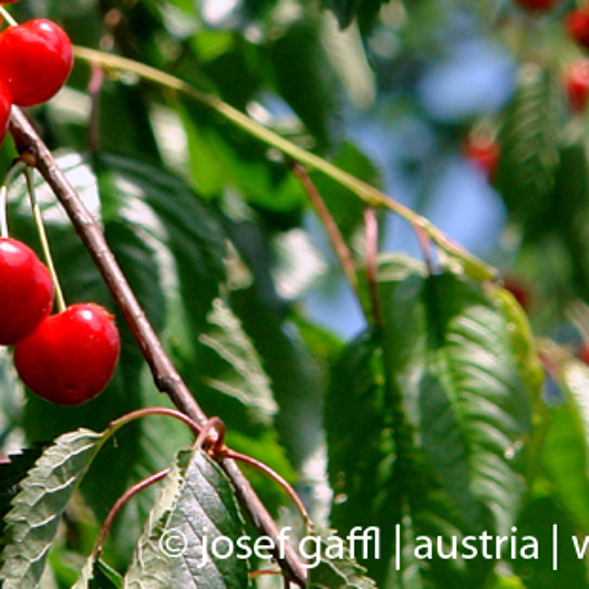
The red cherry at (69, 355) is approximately 21mm in width.
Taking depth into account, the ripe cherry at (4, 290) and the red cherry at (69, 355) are 18mm apart.
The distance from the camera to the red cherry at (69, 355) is 385mm.
